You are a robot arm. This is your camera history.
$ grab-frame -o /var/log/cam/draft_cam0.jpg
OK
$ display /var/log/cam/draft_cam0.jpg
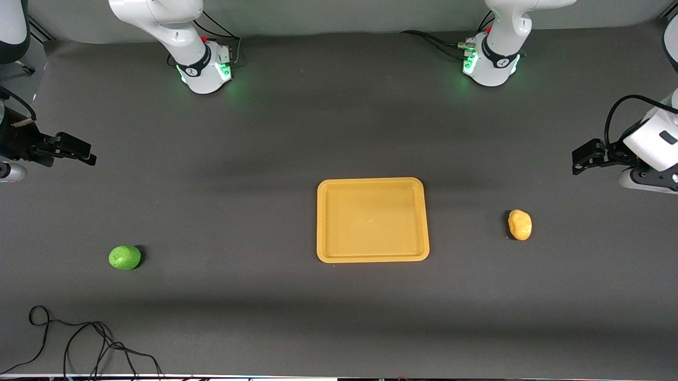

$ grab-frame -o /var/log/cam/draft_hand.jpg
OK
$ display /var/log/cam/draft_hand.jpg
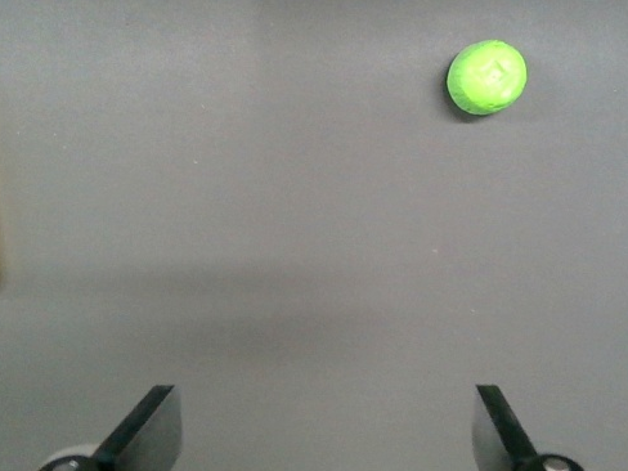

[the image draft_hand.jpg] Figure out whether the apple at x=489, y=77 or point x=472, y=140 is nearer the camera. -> Closer: the apple at x=489, y=77
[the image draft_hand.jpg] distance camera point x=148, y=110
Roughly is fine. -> 56 cm or so.
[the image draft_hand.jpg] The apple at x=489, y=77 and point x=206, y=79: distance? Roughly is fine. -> That's roughly 30 cm.
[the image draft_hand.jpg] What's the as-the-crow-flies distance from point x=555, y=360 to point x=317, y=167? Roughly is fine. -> It comes to 36 cm.
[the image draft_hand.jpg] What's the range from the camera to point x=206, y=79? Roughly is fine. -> It's about 55 cm away.
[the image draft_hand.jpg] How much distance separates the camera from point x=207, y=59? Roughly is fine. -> Estimated at 54 cm.
